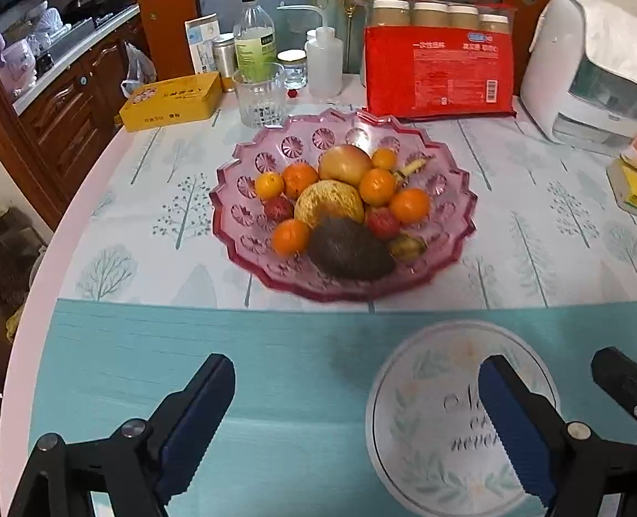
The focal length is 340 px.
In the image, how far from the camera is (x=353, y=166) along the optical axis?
1.183 ft

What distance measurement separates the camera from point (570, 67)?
1.214 feet

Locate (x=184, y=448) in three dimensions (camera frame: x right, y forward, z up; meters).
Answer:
(-0.036, 0.075, -0.049)

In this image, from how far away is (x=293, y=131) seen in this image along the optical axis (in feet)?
1.365

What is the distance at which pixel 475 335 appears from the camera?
1.037ft

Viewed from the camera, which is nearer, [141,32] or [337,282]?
[337,282]

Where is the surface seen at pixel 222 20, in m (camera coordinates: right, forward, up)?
(-0.206, 0.544, 0.479)

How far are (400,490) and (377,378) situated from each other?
0.109m

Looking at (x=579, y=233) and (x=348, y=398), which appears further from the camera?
(x=579, y=233)

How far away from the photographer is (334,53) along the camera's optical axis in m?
0.498

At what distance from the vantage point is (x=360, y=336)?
32.4 centimetres

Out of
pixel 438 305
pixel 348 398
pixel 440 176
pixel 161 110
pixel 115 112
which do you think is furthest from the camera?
pixel 115 112

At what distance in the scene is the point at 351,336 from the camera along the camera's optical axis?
323 mm

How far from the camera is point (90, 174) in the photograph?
0.492 meters

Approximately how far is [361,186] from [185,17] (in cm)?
55.2

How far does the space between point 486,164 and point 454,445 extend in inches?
15.60

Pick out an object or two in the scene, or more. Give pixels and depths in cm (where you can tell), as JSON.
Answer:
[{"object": "towel", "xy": [628, 41]}, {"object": "drinking glass", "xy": [258, 95]}, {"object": "apple", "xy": [345, 164], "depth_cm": 36.1}, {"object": "pink glass fruit plate", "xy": [244, 203]}, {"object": "dark avocado", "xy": [349, 250], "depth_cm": 29.2}, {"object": "yellow tin", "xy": [172, 101], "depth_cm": 51.1}]

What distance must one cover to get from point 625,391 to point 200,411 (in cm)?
15.4
